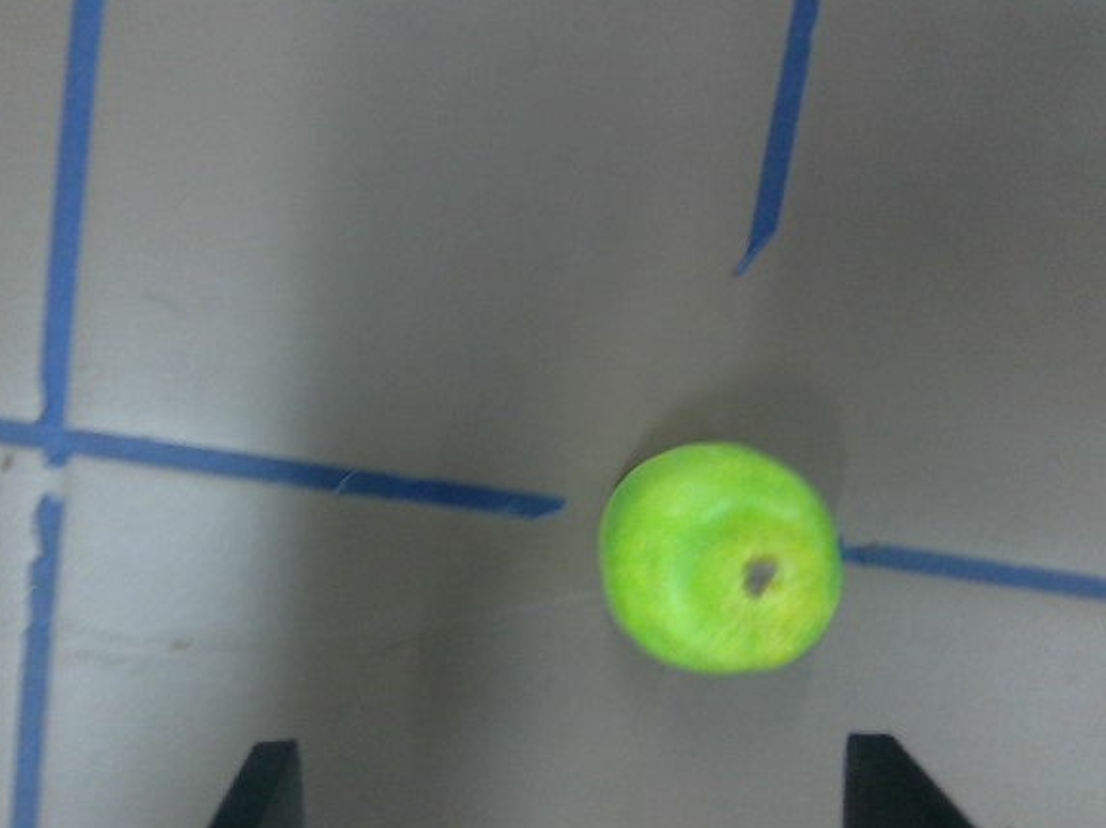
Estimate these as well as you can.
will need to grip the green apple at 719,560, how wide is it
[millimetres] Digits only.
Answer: 77
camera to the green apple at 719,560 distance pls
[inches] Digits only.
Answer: 10.8
